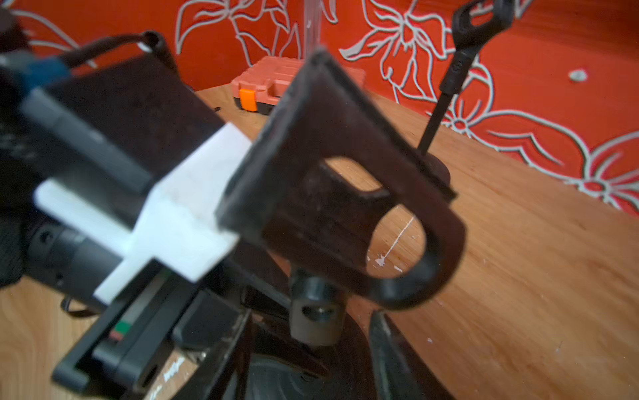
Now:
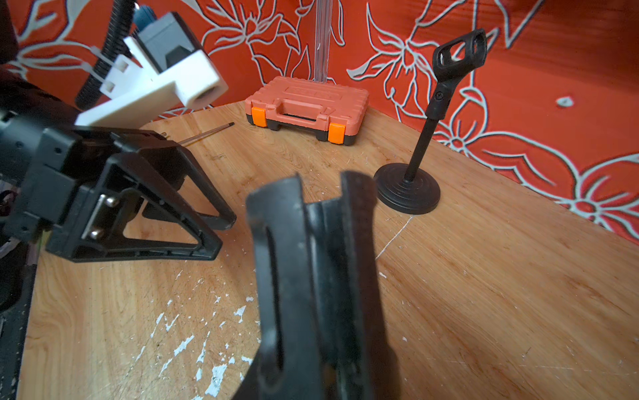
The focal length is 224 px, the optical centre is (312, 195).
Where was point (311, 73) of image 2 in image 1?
[301, 54]
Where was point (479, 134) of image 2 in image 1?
[483, 114]
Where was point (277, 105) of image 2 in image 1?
[268, 86]
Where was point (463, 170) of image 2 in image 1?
[469, 152]
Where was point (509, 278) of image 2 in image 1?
[531, 265]
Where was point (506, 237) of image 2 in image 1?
[521, 221]
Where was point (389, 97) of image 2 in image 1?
[387, 78]
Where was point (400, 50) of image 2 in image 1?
[399, 25]
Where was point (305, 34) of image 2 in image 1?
[294, 10]
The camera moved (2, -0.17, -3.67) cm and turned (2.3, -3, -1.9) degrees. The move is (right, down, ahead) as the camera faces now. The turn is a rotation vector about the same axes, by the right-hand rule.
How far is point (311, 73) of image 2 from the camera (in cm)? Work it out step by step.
In image 1: (301, 54)
Lens distortion: small, but non-square pixels can throw off triangulation
Estimated depth ≈ 80.4 cm
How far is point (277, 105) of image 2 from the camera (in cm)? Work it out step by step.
In image 1: (268, 86)
Lens distortion: small, but non-square pixels can throw off triangulation
Estimated depth ≈ 50.5 cm
